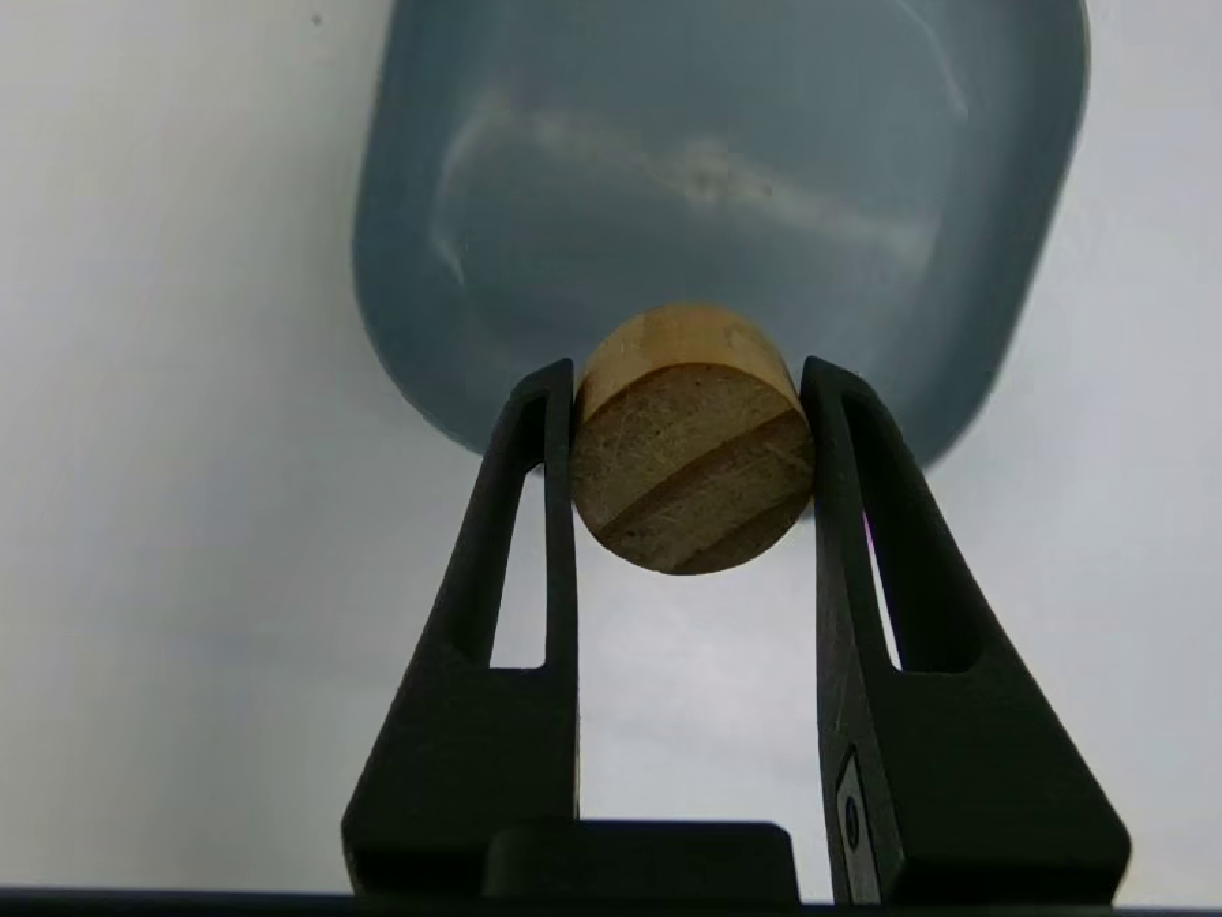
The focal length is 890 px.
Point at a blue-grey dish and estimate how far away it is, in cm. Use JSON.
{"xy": [739, 120], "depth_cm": 19.3}
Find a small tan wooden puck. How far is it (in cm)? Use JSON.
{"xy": [690, 427], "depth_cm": 11.1}
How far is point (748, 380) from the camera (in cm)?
10.8
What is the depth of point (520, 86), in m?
0.189
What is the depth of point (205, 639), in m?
0.213
